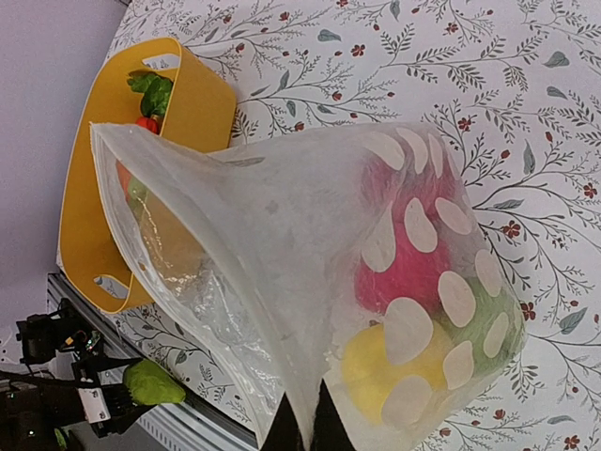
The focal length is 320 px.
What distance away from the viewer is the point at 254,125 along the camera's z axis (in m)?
0.366

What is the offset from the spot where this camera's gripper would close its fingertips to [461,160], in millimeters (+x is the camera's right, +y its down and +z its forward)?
(145, -111, 172)

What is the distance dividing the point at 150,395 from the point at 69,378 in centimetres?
43.1

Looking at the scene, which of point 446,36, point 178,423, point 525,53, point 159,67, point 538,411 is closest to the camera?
point 538,411

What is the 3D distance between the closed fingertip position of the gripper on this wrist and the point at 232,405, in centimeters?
33.1

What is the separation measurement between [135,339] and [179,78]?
0.400 metres

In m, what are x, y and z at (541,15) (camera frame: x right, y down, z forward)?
(0.255, -0.222, 0.224)

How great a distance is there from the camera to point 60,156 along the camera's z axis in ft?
1.982

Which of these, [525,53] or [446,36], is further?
[446,36]

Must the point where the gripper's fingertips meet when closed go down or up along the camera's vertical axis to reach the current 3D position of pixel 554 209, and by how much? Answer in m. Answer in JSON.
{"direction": "up", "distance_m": 0.065}

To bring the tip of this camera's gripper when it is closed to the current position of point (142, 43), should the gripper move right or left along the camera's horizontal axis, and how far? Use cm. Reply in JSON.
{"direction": "left", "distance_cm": 19.3}

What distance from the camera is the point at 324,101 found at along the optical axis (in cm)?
32.8

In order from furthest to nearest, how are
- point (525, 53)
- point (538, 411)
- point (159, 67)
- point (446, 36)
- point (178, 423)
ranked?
point (178, 423) > point (159, 67) > point (446, 36) > point (525, 53) > point (538, 411)

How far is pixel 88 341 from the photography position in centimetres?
48.7

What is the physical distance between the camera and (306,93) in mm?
339

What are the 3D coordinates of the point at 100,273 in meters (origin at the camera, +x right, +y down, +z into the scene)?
(-0.281, 0.070, 0.384)

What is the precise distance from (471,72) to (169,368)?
20.91 inches

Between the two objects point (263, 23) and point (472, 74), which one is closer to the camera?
point (472, 74)

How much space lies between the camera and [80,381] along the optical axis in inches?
11.77

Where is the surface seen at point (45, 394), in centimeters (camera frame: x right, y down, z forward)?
(-30.6, 20.3, 25.9)

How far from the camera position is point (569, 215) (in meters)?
0.217

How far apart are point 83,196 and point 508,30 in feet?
1.864

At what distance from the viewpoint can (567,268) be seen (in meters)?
0.215

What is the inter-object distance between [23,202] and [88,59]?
37.5cm

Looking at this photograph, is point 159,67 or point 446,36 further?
point 159,67

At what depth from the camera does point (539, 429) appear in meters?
0.206

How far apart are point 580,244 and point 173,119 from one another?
393 millimetres
